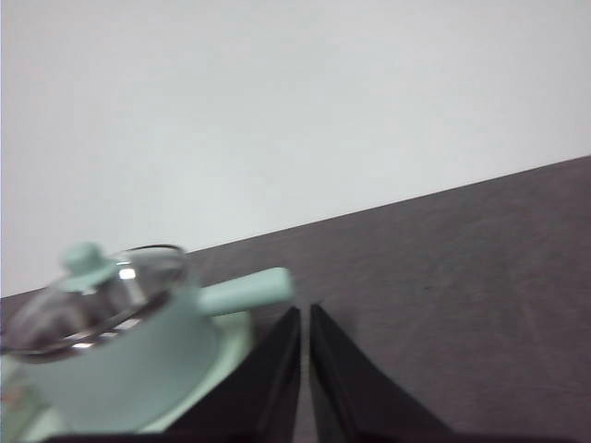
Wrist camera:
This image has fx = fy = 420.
Report the pot near (115,341)'s offset above or below the gripper's aim line in the tool frame.
0.121 meters down
In this picture, the pot near (115,341) is left of the gripper or right?
Left
tcp to the pot near (115,341) along the approach axis, how far
Approx. 0.148 meters
